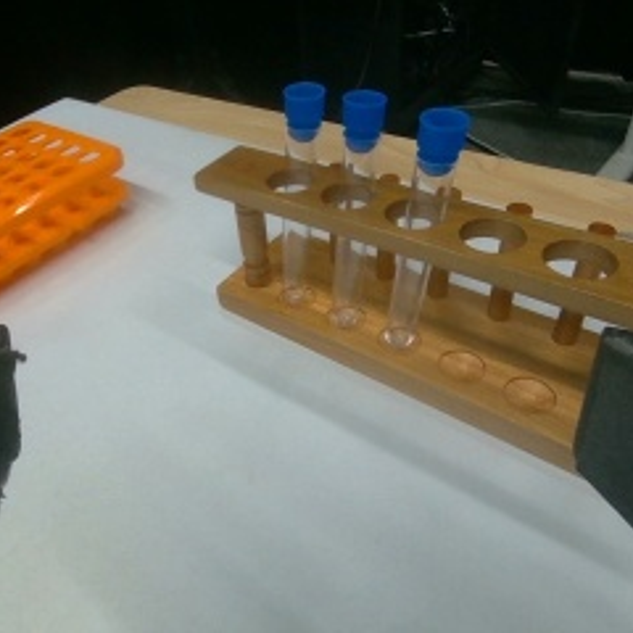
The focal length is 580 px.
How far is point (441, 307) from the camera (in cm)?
28.4
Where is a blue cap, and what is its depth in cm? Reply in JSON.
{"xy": [362, 101], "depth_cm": 22.1}
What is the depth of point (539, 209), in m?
0.39
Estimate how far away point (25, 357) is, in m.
0.32
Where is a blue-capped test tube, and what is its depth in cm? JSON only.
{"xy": [444, 122], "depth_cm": 19.9}
